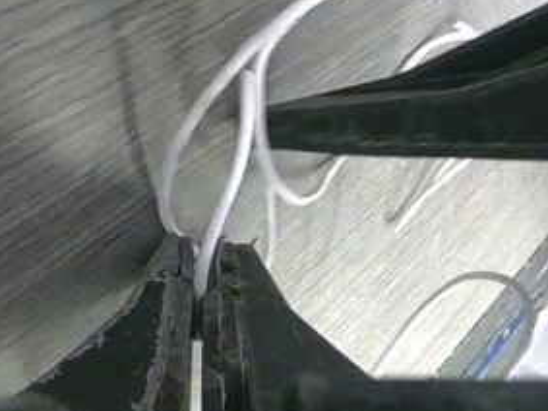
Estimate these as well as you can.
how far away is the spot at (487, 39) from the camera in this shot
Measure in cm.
15.4
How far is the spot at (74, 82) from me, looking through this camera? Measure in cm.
11.0
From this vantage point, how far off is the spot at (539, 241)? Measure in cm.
46.4
